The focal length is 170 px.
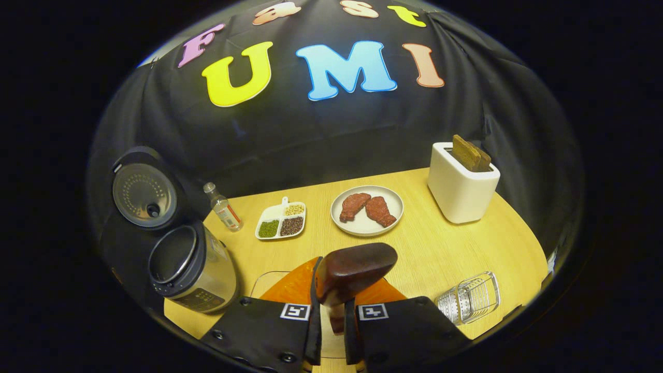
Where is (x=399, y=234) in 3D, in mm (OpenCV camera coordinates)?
(167, 123, 374)

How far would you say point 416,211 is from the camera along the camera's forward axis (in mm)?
426

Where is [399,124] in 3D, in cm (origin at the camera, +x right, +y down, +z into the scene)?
(29.3, -32.2, 63.1)

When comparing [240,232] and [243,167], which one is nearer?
[240,232]

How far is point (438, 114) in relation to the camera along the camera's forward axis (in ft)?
1.99

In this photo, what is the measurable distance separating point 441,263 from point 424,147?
641 mm

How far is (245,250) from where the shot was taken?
1.340ft

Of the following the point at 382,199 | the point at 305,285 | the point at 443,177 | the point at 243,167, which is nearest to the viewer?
the point at 305,285

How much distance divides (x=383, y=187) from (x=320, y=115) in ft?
1.28

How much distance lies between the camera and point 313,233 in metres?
0.43

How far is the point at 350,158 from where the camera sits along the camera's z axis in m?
0.70

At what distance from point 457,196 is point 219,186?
93.2 centimetres

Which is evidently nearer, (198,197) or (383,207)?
(383,207)

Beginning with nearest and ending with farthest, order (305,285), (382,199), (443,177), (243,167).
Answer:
(305,285), (443,177), (382,199), (243,167)

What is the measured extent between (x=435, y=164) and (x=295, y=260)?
1.594 ft

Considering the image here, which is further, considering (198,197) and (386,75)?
(198,197)

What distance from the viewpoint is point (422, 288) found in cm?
23.3

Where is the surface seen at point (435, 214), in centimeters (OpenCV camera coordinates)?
(29.1, 7.6, 39.5)

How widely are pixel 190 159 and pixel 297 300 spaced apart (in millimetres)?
894

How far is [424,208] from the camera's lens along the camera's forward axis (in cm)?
42.6

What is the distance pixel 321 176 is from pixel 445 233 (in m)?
0.55

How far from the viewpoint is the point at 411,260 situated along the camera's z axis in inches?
11.91

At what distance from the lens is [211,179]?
26.38 inches
